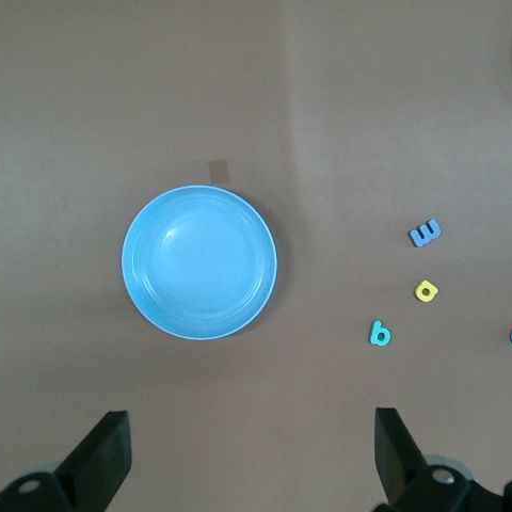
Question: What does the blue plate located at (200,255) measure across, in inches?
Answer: Just about 7.8 inches.

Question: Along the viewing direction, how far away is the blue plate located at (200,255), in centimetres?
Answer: About 54.5 centimetres from the camera.

